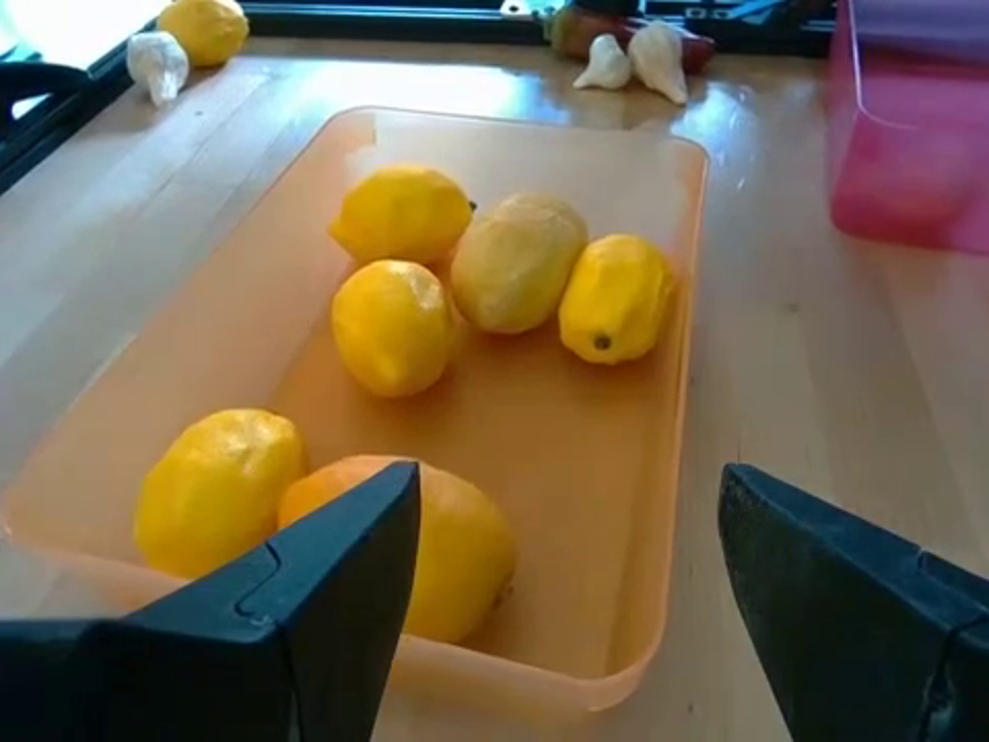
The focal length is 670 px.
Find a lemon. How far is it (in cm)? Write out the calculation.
Position in the image: (225, 470)
Endpoints: (158, 462), (274, 520)
Size in the image = sqrt((274 - 158)^2 + (520 - 462)^2) = 130 px
Real size: about 4.1 cm
Distance = focal length * real size / size in the image = 670 * 4.1 / 130 = 21.1 cm
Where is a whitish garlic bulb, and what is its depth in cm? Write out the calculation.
Position in the image: (157, 58)
Endpoints: (136, 82), (179, 44)
Size in the image = sqrt((179 - 136)^2 + (82 - 44)^2) = 57 px
Real size: about 4.3 cm
Distance = focal length * real size / size in the image = 670 * 4.3 / 57 = 50.5 cm
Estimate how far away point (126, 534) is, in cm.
22.6
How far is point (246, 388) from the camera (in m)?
0.285
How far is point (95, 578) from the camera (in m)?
0.188
